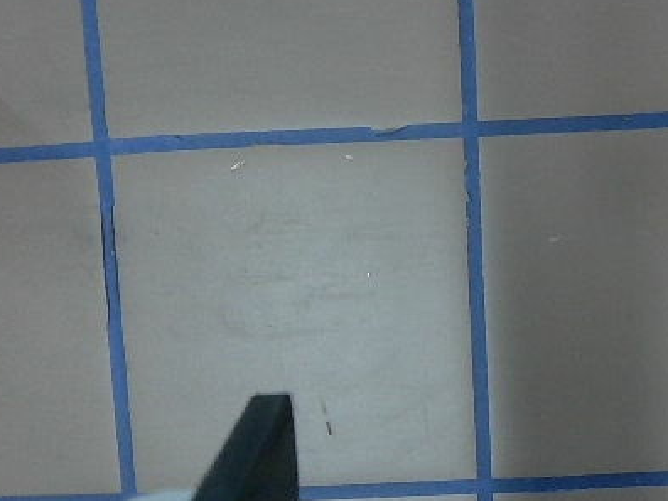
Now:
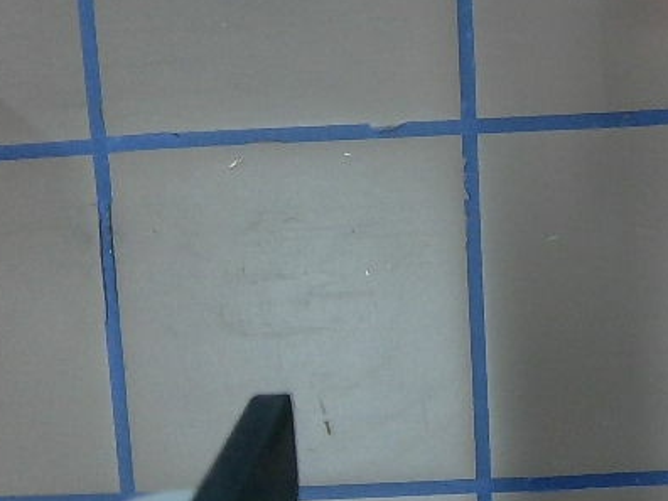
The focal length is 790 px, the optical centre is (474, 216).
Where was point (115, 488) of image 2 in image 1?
[116, 488]
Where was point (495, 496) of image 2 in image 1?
[496, 497]
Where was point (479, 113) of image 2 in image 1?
[481, 116]
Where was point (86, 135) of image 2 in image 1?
[89, 138]
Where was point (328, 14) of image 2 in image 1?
[329, 17]
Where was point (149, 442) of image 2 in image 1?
[151, 443]
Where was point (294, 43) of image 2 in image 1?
[295, 45]
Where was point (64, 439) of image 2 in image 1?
[67, 440]
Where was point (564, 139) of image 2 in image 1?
[564, 141]
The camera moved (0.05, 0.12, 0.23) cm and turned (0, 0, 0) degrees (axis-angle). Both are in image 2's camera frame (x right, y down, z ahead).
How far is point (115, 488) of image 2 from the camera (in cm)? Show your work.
Match in image 1: (116, 488)
Lens distortion: small
Without the rotation = (116, 488) rotated by (0, 0, 0) degrees = (116, 488)
Disparity in x = 116 - 115 = 1 px, too small to triangulate
Depth ≈ 52.9 cm
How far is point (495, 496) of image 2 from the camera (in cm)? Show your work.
Match in image 1: (496, 497)
Lens distortion: small
Without the rotation = (496, 497) rotated by (0, 0, 0) degrees = (496, 497)
Disparity in x = 496 - 495 = 1 px, too small to triangulate
Depth ≈ 52.7 cm
